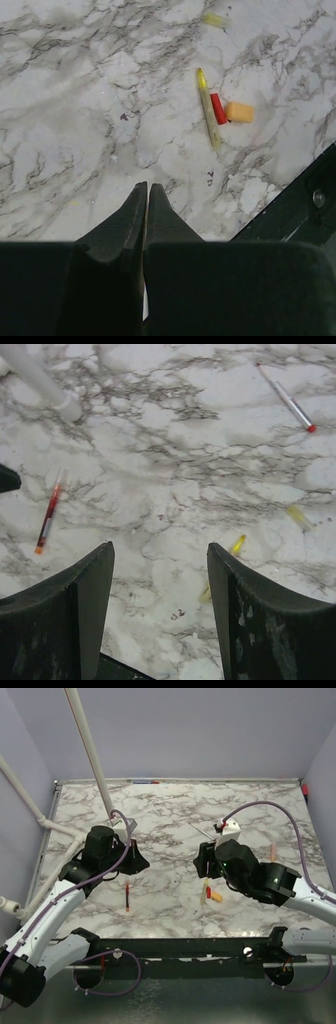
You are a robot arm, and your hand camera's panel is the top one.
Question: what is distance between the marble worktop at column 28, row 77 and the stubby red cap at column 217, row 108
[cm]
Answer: 23

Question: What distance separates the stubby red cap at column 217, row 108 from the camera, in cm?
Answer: 40

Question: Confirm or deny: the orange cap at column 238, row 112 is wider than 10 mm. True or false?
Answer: True

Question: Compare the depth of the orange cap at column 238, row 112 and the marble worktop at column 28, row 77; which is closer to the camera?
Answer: marble worktop

